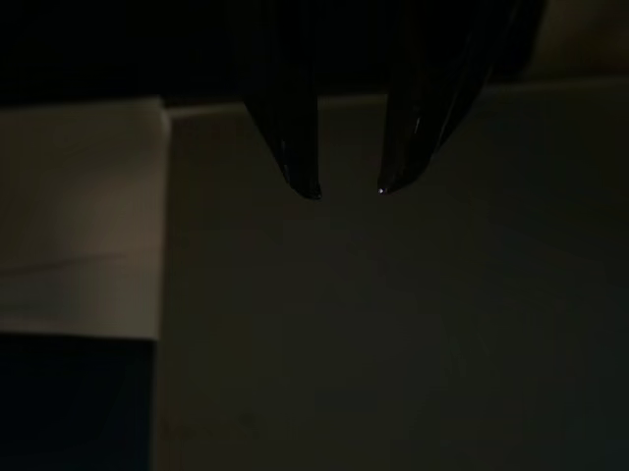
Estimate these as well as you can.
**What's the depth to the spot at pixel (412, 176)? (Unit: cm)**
9.4

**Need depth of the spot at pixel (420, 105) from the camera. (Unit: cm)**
7.1

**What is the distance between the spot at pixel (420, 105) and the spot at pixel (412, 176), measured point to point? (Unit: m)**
0.025

